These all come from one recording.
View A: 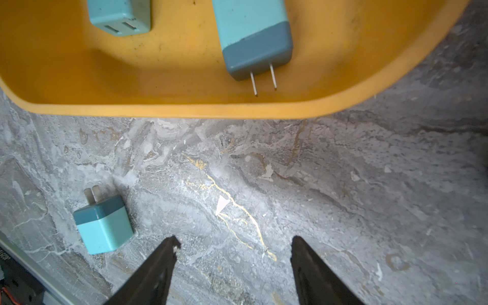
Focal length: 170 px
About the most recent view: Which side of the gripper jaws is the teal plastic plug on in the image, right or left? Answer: Left.
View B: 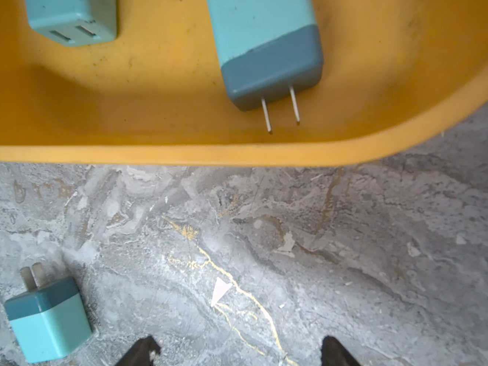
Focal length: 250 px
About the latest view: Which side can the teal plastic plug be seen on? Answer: Left.
